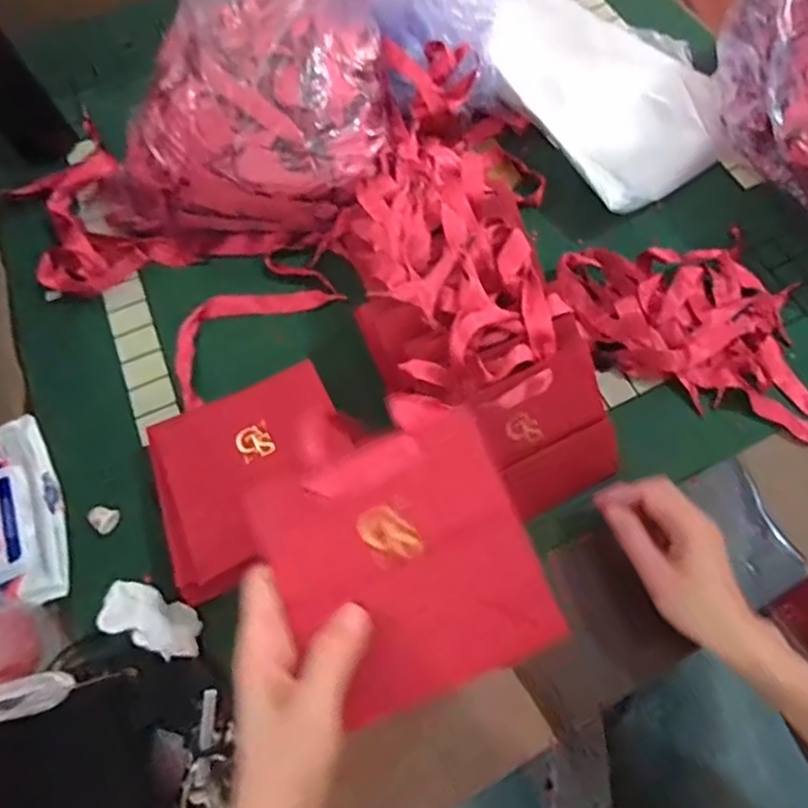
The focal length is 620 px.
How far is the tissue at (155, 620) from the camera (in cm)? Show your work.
Endpoints: (100, 609), (199, 653)
Real size: about 8.3 cm
Apparent size = sqrt((199 - 100)^2 + (653 - 609)^2) = 108 px
Depth = focal length * real size / apparent size = 620 * 8.3 / 108 = 47.6 cm
